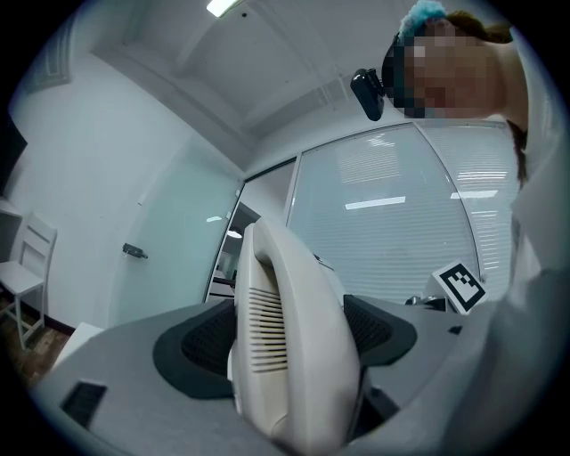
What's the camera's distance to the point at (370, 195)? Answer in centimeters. ~70.9 cm
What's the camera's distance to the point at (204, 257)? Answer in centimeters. ~125.8 cm
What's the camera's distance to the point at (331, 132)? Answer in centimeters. ~112.4 cm
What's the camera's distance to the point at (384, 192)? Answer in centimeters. ~66.3 cm
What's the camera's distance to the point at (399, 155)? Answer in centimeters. ~67.1 cm
